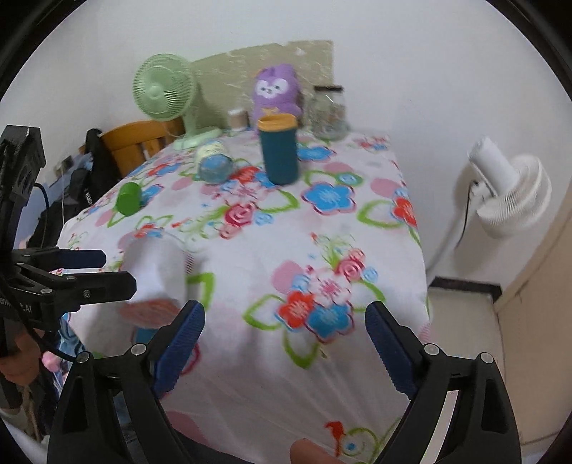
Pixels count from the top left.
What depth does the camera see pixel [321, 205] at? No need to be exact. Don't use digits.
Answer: thirty centimetres
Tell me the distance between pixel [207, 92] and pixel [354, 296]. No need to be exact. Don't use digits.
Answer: seventy-six centimetres
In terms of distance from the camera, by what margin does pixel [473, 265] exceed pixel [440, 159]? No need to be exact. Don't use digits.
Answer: twenty-one centimetres
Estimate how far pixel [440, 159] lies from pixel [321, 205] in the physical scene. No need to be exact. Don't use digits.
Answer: fifty-four centimetres
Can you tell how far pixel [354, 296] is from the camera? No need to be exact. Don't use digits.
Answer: nineteen centimetres
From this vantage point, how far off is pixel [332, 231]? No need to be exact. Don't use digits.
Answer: twenty-six centimetres
